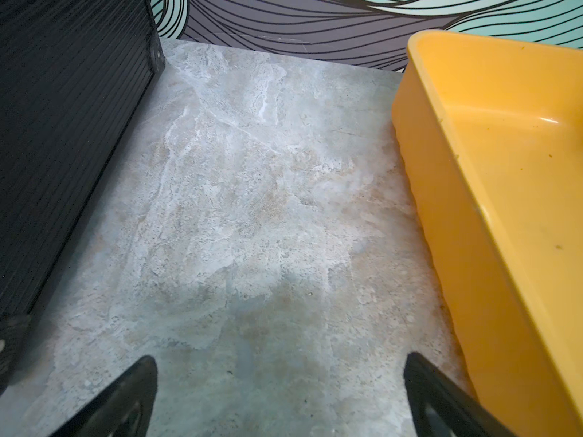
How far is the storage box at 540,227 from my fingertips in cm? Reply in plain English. roughly 26.0 cm
